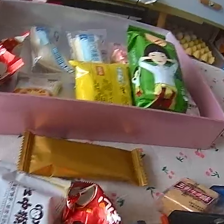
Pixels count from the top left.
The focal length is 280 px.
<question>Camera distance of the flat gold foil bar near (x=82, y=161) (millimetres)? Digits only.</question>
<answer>213</answer>
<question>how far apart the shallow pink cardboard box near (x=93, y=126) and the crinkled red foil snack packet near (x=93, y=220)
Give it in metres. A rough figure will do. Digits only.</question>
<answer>0.10</answer>
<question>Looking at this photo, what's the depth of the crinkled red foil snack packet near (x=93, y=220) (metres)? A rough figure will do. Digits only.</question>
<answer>0.16</answer>
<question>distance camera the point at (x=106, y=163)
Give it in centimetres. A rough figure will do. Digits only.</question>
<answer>22</answer>
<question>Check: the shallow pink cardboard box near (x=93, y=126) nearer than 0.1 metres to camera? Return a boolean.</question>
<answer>false</answer>
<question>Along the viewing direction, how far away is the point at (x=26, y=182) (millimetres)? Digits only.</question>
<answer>184</answer>
